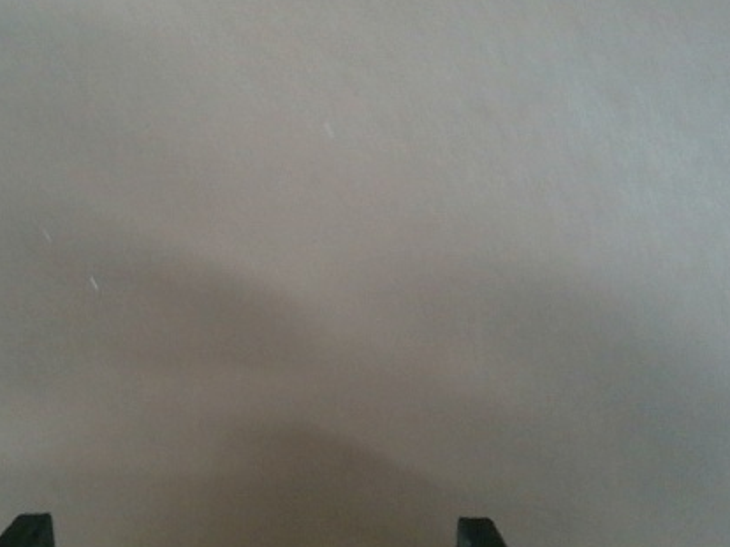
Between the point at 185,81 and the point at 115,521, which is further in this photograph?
the point at 115,521

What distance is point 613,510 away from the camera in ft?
1.02

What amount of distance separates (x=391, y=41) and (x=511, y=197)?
74 millimetres

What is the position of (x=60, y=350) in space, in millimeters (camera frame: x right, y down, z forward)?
(-125, 32, 268)

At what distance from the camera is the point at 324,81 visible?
0.25m

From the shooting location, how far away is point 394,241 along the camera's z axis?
10.60 inches

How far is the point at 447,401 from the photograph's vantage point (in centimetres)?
28.9

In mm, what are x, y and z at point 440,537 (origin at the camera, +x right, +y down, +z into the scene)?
(34, 119, 307)

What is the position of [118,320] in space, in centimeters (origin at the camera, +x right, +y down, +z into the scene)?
(-10.0, 1.9, 26.7)

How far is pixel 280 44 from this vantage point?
246mm

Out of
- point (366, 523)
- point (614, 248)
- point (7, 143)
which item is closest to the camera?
point (7, 143)

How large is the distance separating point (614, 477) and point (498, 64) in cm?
18.4

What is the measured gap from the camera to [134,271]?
0.26 meters

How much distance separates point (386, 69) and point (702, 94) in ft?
0.39

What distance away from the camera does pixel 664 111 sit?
0.27m

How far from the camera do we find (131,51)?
242mm

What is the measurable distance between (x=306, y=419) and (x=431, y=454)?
0.06 meters

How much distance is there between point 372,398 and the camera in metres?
0.29

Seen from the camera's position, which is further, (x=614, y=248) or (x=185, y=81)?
(x=614, y=248)

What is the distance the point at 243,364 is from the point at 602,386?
5.91 inches

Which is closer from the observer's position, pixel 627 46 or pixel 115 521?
pixel 627 46

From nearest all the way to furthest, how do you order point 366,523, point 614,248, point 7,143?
point 7,143 < point 614,248 < point 366,523

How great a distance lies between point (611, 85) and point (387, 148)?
3.32 inches
